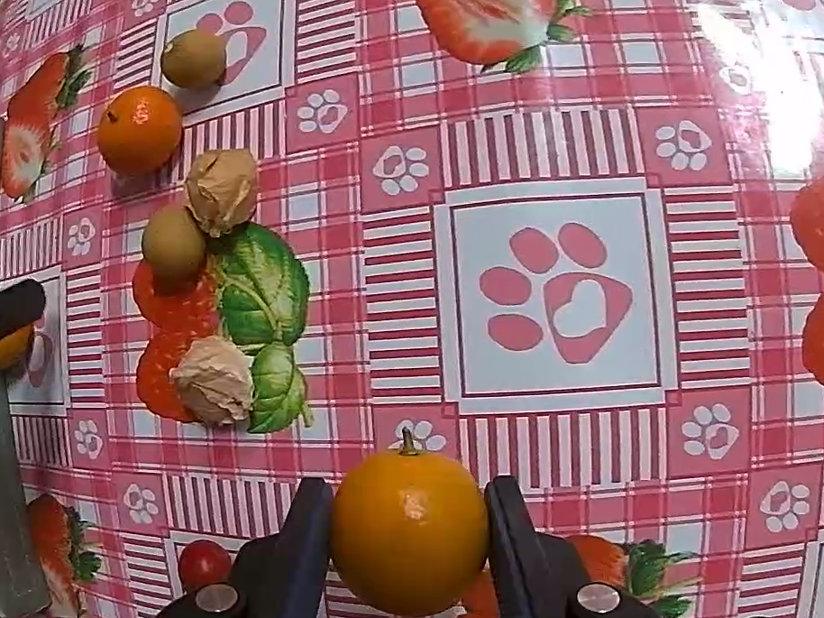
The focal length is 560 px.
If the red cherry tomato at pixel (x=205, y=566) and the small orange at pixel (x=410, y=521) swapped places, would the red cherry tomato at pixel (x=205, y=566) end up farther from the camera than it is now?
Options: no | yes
no

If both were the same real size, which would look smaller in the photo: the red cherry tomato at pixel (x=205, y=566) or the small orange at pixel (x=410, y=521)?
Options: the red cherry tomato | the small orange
the red cherry tomato

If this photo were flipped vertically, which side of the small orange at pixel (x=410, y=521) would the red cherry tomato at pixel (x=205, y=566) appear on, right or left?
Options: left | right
left

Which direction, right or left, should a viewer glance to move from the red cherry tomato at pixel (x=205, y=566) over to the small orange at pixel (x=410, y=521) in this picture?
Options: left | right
right

